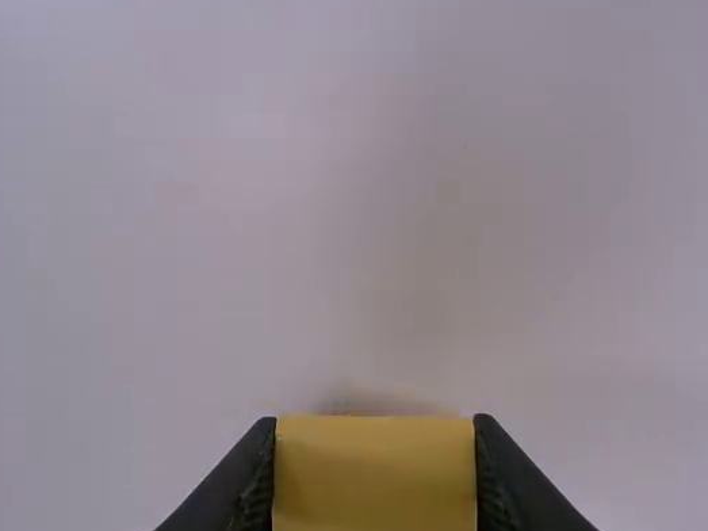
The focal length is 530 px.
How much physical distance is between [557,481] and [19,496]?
0.192 meters

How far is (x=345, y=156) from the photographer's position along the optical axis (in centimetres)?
14.9

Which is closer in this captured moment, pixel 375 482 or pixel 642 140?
pixel 375 482

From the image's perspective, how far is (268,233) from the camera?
15.8cm

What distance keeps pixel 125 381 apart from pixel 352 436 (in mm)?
120

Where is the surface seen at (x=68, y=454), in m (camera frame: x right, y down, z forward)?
(-0.101, 0.067, 0.191)

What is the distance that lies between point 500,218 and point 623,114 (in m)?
0.042

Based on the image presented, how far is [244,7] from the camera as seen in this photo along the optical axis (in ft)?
0.458

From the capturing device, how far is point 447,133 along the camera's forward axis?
0.144 meters

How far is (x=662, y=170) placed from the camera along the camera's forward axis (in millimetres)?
140

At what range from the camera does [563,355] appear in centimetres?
15.9

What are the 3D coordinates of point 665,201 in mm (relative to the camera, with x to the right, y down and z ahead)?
(86, -18, 142)

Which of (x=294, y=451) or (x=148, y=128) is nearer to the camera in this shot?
(x=294, y=451)

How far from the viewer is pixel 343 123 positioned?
0.479 feet

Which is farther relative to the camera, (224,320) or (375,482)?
(224,320)

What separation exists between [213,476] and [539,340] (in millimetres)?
115

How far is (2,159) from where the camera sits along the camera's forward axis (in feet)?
0.526
